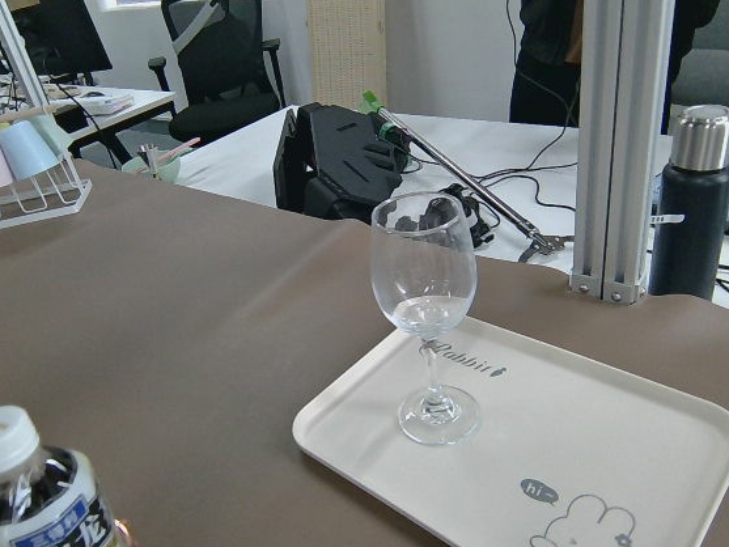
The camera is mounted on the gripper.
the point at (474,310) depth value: 64.6 cm
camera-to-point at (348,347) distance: 62.7 cm
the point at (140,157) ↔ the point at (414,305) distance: 108.3 cm
